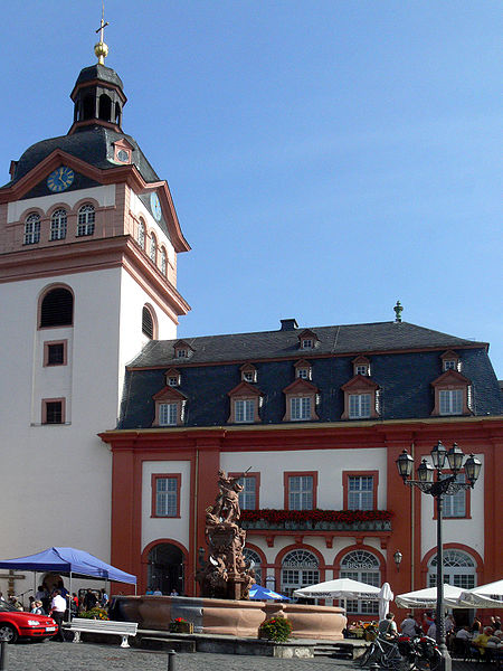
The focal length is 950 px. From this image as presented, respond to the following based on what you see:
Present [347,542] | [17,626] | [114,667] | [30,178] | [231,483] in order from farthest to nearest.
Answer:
[30,178]
[347,542]
[231,483]
[17,626]
[114,667]

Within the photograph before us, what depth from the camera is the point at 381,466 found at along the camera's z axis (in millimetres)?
40219

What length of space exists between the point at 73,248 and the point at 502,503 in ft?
76.0

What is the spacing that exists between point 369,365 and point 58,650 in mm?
22677

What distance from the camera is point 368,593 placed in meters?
33.5

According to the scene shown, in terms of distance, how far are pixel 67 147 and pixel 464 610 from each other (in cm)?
2944

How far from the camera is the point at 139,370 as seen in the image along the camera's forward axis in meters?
45.5

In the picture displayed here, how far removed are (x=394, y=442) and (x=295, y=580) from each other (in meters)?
7.19

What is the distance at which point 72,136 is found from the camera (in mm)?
49531

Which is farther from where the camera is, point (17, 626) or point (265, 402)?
point (265, 402)

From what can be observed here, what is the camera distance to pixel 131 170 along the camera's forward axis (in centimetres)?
4634

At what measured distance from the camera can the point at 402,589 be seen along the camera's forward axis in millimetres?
38375

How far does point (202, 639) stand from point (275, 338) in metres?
23.8

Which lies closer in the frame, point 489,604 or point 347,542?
point 489,604

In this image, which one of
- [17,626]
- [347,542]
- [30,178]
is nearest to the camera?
[17,626]

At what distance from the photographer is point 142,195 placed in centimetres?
4912

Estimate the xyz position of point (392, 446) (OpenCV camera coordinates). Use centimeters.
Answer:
(597, 470, 4006)

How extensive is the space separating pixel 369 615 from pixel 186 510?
30.0 feet

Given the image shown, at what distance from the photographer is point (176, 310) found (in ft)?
175

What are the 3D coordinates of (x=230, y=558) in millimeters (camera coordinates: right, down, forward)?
(-647, 6980, 29703)

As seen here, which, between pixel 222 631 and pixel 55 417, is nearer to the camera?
pixel 222 631

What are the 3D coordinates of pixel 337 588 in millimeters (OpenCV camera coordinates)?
(3036, 8988, 33688)

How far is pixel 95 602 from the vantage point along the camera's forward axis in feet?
124
